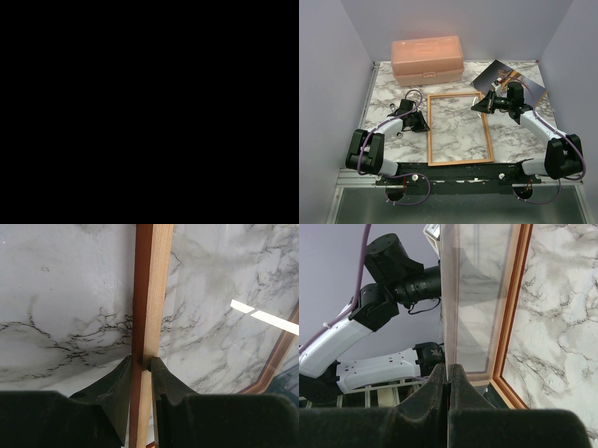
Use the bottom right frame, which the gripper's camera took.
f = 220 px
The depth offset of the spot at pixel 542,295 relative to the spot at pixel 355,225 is -31.4 centimetres.
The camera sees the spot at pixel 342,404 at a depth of 273.1 centimetres.
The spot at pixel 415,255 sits 72.7 centimetres from the camera.
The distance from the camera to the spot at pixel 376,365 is 54.8 centimetres.
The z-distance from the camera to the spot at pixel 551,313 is 31.5 centimetres.
